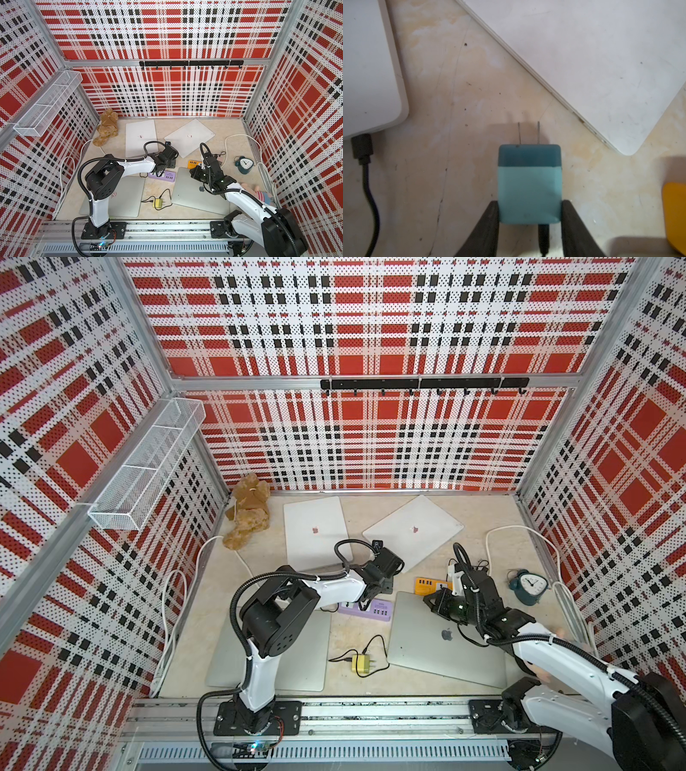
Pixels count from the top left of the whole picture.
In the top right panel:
pointing at the teal laptop charger near (530, 185): required horizontal and vertical move
No need to be exact. Use a full sentence.
Lining the jaws up with the teal laptop charger near (530, 185) requires a translation of 0cm to the right and 2cm up.
Distance of the teal laptop charger near (530, 185) from the lens? No need to be exact. Tell me briefly.
The teal laptop charger near (530, 185) sits 9cm from the camera.
How far above or below the gripper's pointing line does the black plug near (362, 145) sit in the in-hand camera? No need to be exact. Use a full sentence.
From the hand camera's perspective, the black plug near (362, 145) is offset from the gripper centerline by 3cm up.
How far forward until the jaws are level with the black plug near (362, 145)? No need to be exact. Use a full sentence.
The along-axis distance from the fingertips to the black plug near (362, 145) works out to 2cm.
